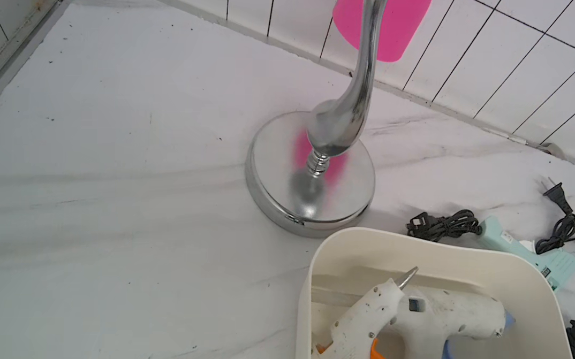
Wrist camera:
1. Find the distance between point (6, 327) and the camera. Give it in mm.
~291 millimetres
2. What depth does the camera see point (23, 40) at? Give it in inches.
~17 inches
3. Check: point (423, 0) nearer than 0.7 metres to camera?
Yes
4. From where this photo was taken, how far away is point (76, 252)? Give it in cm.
~33 centimetres
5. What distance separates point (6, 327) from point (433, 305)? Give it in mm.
~336 millimetres
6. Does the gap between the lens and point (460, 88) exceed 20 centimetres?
Yes
